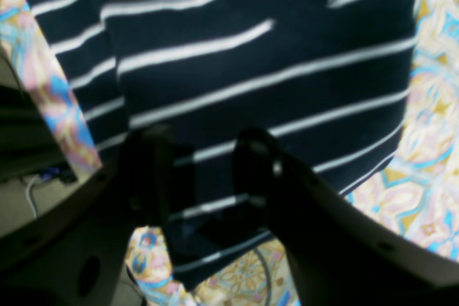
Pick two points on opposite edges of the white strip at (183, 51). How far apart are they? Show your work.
Physical size ≈ 12.1 cm
Edges: (117, 69), (272, 28)
Apparent size = √((272 − 117)² + (69 − 28)²) = 160 px
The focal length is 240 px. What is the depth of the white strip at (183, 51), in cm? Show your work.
Distance from the camera = focal length × physical size ÷ apparent size = 240 × 12.1 ÷ 160 = 18.1 cm
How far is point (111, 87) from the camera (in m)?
0.184
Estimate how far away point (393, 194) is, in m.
0.214
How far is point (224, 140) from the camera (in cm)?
18.8
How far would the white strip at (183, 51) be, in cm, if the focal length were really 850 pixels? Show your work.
Distance from the camera = focal length × physical size ÷ apparent size = 850 × 12.1 ÷ 160 = 64.3 cm
